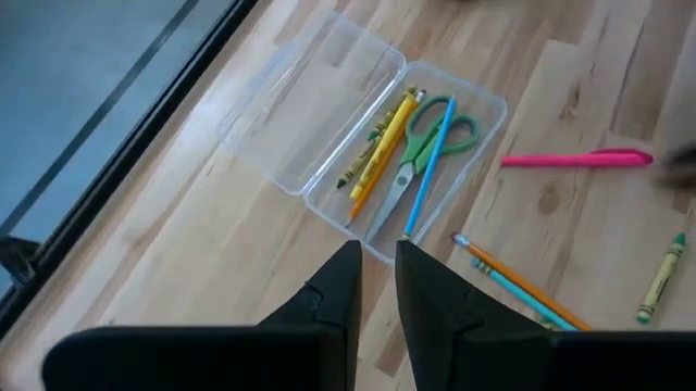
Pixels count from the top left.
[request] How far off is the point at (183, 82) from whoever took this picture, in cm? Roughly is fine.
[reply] Somewhere near 48 centimeters.
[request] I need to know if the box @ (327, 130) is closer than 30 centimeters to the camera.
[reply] No.
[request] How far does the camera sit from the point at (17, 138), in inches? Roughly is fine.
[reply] 71 inches.
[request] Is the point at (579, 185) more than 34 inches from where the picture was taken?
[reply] No.
